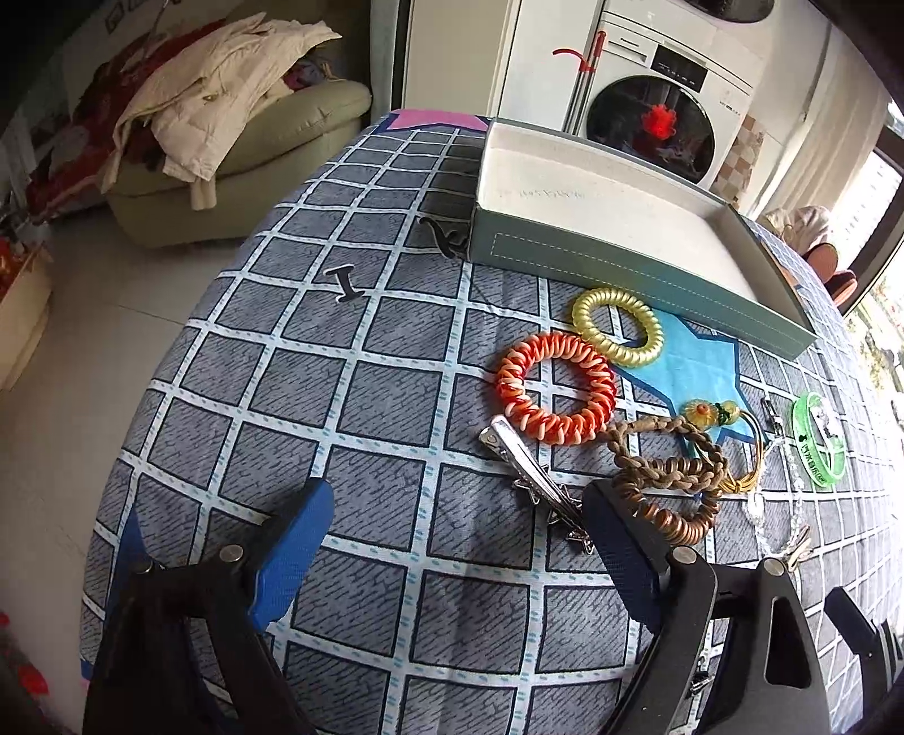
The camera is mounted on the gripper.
Input: Can you work out the 3D position of the metal hair clip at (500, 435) relative to the camera? Please use x right, y down, z forward and give the numbers in m.
Output: (0.016, 0.018, 0.127)
Input: Estimate the camera-relative 3D coordinates of the orange coil. Units: m. Axes: x right, y down, z forward.
Output: (0.032, 0.014, 0.128)
